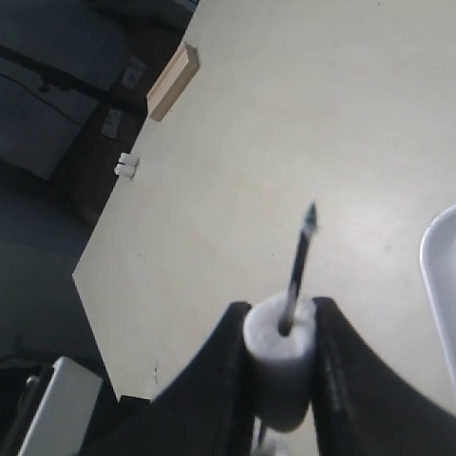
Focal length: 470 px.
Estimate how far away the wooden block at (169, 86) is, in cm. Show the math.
True size ≈ 12.1 cm
Endpoints: (150, 116), (194, 48)
Apparent size = sqrt((194 - 150)^2 + (116 - 48)^2) = 81 px
Depth = focal length * true size / apparent size = 470 * 12.1 / 81 = 70.2 cm
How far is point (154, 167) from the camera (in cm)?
68.5
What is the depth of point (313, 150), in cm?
40.7
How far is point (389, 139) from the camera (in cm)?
34.3
